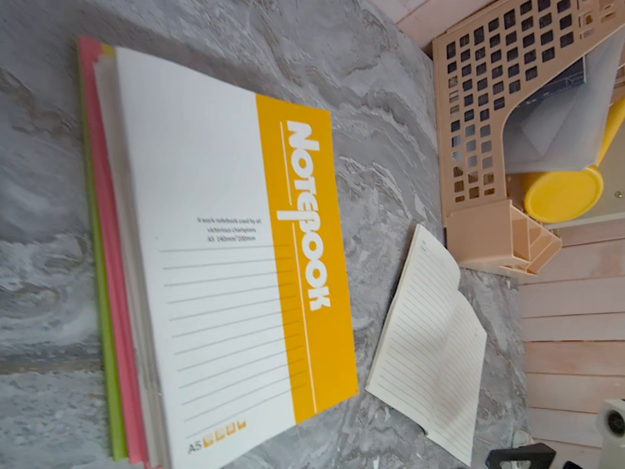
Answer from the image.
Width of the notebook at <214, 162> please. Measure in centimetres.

14.6 centimetres

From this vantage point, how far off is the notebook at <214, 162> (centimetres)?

20.4 centimetres

